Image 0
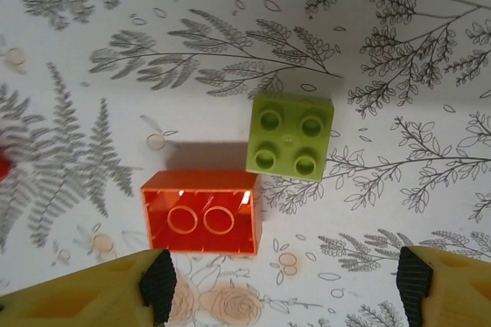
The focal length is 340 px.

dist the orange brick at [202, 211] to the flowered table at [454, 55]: 124 mm.
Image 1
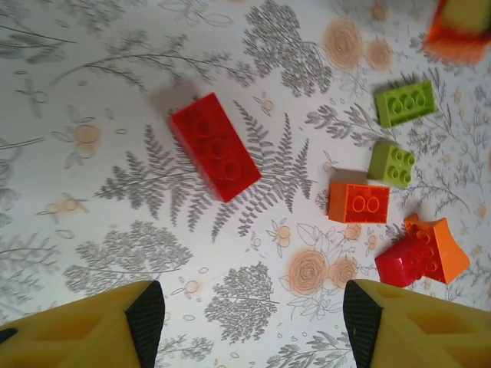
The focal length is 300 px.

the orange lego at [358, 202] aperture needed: 31 mm.
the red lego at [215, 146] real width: 32 mm.
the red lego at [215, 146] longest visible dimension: 63 mm.
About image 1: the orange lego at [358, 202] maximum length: 52 mm.
